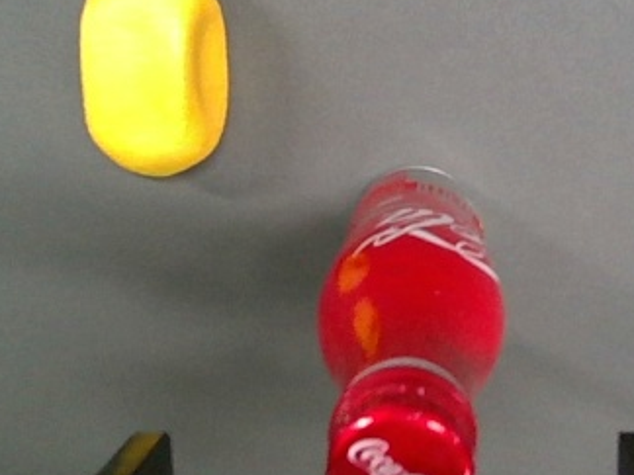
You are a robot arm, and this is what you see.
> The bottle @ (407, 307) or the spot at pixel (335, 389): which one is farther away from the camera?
The spot at pixel (335, 389) is more distant.
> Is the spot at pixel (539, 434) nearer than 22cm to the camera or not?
no
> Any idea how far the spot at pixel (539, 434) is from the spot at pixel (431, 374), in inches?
I'd say 8.5in.
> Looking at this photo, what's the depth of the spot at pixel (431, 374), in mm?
Looks like 130mm.
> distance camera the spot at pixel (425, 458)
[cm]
12.0cm, roughly.
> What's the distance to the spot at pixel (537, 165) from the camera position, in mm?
Somewhere near 293mm.
